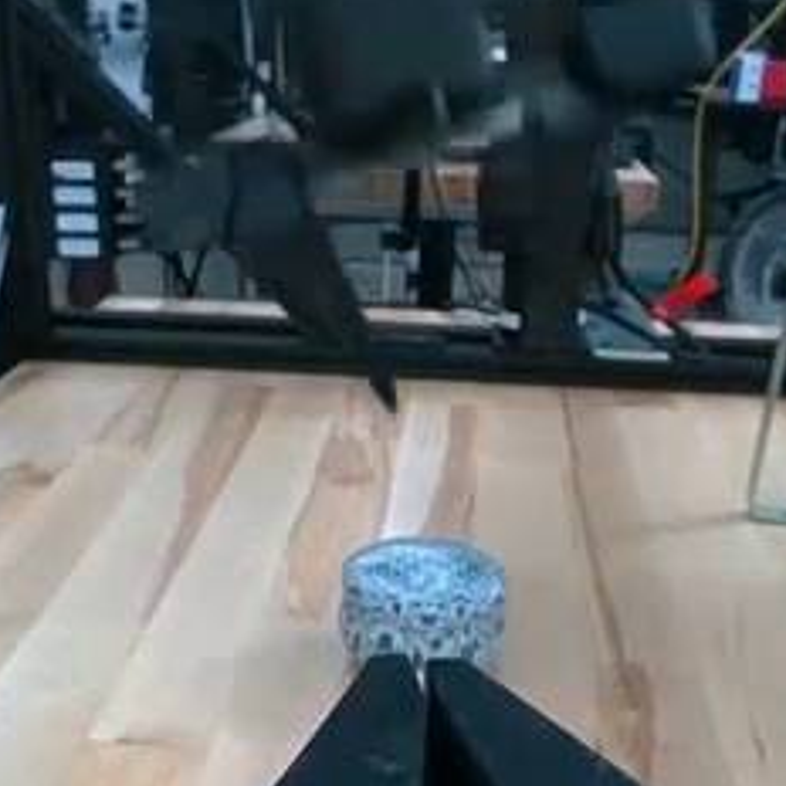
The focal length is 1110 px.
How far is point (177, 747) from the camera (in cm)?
37.3
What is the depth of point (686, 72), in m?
0.357
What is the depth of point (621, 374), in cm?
72.5
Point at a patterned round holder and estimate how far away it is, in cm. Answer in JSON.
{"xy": [421, 584], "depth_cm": 39.5}
